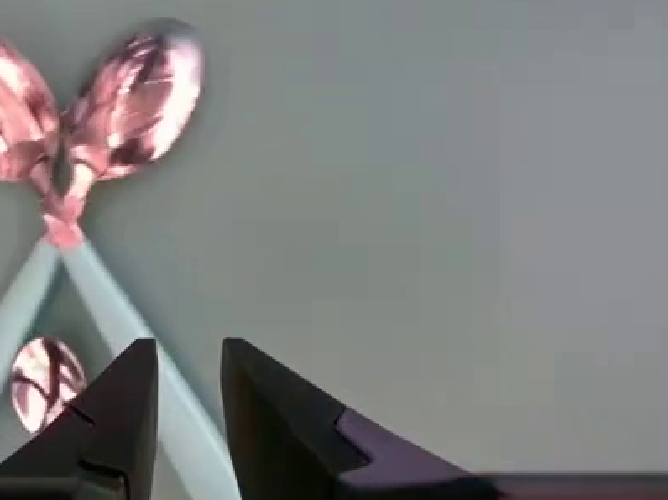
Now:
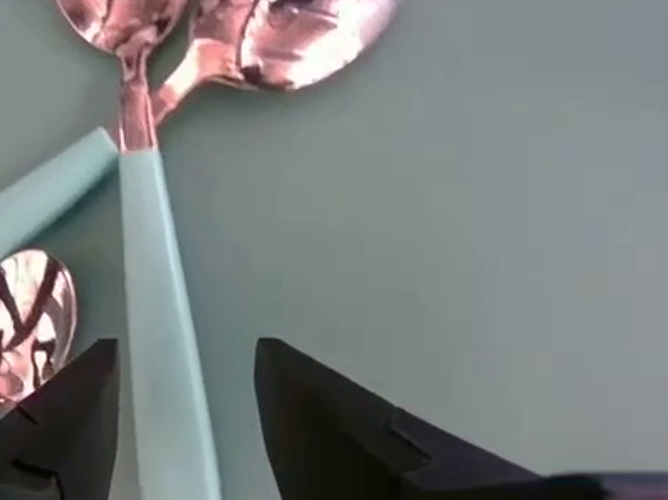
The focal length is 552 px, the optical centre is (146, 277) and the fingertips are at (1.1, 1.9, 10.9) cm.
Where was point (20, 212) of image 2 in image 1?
[14, 322]
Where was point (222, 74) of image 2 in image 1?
[105, 172]
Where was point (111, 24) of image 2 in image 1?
[15, 164]
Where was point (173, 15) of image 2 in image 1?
[53, 140]
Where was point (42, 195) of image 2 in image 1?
[22, 304]
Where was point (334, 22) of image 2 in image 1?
[173, 80]
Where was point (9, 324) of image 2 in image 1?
[40, 397]
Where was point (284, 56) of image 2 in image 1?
[147, 125]
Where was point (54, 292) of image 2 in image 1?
[61, 369]
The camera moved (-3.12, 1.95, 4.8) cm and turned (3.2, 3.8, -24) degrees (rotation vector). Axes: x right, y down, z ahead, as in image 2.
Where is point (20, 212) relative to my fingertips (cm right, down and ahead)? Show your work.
Match in image 1: (14, 322)
Lens distortion: small
With the camera's turn undone = (14, 322) rotated by (-3.2, -3.8, 24) degrees = (-38, 287)
Parallax in y = 287 - 212 = 75 px
Pixels from centre = 287 - 277 = 10 px
Depth = (focal length × move down - pixels from centre × move ahead) / parallax = (552 × 1.95 - 10 × 4.8) / 75 = (1076.4 - 48) / 75 = 1028.4 / 75 = 13.7 cm
Right of the camera = (x - centre x) × depth / focal length = (20 - 146) × 13.7 / 552 = -3.1 cm
Down from the camera = (y - centre y) × depth / focal length = (212 - 277) × 13.7 / 552 = -1.6 cm
Offset = (right, down, depth) - fingertips = (-3.1, -1.6, 13.7) - (1.1, 1.9, 10.9) = (-4.2, -3.5, 2.8) cm
If I closed now, would that point be between the fingertips? no
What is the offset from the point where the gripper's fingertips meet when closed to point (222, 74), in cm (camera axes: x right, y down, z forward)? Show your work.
Match in image 1: (105, 172)
Lens distortion: small
With the camera's turn undone = (105, 172) rotated by (-3.2, -3.8, 24) degrees = (109, 187)
Parallax in x = 109 - 222 = -113 px
Pixels from centre = 109 - 146 = -37 px
Depth = (focal length × move right - pixels from centre × move ahead) / parallax = (552 × (-3.12) - (-37) × 4.8) / (-113) = (-1722.24 - (-177.6)) / (-113) = -1544.64 / (-113) = 13.7 cm
Right of the camera = (x - centre x) × depth / focal length = (222 - 146) × 13.7 / 552 = 1.9 cm
Down from the camera = (y - centre y) × depth / focal length = (74 - 277) × 13.7 / 552 = -5.0 cm
Offset = (right, down, depth) - fingertips = (1.9, -5.0, 13.7) - (1.1, 1.9, 10.9) = (0.8, -6.9, 2.8) cm
If I closed now, would that point be between the fingertips? no
